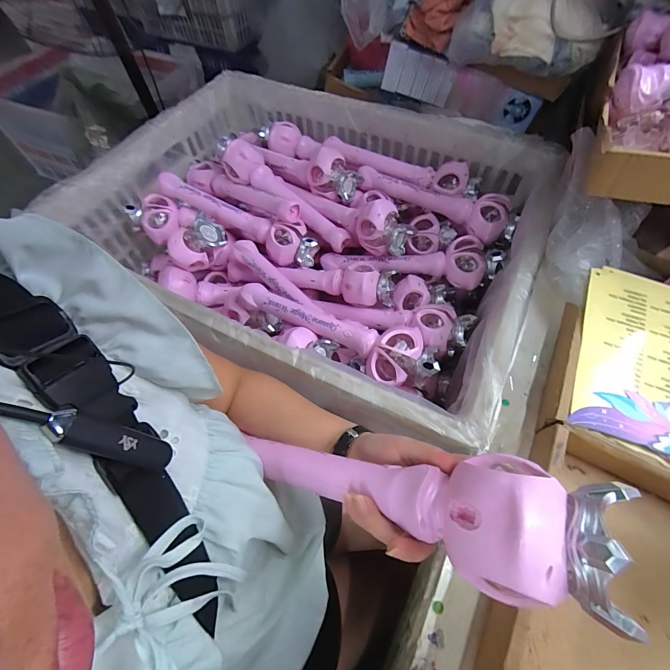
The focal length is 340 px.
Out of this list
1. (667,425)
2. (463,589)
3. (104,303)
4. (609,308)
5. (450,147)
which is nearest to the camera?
(104,303)

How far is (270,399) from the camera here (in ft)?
1.297

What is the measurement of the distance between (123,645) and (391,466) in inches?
7.97

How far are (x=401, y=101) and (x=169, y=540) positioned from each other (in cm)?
90.8

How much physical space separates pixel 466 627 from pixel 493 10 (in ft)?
2.805

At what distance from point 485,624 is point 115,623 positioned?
334mm

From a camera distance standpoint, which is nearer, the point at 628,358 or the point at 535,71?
the point at 628,358

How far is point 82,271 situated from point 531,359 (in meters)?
0.506

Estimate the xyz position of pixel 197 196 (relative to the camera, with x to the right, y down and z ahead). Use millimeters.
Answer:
(-285, -288, 700)

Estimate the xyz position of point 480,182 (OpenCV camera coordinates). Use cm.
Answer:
(30.7, -32.3, 71.1)

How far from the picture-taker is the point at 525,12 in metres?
0.545

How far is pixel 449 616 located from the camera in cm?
33.3

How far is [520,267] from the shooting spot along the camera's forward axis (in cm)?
50.4

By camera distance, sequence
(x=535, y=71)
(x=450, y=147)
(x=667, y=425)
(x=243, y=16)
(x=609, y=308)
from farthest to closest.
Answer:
(x=243, y=16) → (x=450, y=147) → (x=535, y=71) → (x=609, y=308) → (x=667, y=425)

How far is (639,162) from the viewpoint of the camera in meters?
0.364

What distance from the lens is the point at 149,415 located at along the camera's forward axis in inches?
9.16

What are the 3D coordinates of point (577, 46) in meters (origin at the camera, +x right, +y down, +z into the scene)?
(0.400, -0.476, 0.555)

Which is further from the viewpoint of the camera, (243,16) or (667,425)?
(243,16)

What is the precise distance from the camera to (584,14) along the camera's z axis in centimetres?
54.2

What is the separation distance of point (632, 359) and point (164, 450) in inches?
19.95

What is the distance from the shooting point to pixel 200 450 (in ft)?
0.869

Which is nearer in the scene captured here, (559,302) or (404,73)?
(559,302)

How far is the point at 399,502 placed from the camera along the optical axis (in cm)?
25.4
